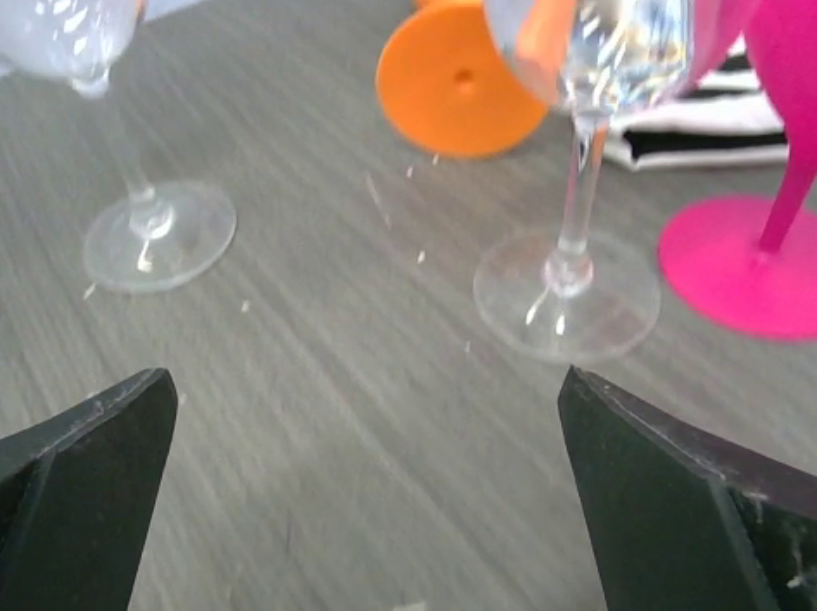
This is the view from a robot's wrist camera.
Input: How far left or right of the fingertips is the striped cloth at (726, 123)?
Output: right 154mm
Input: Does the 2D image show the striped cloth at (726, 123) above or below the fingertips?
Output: above
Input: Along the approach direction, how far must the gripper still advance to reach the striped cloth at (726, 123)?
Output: around 165mm
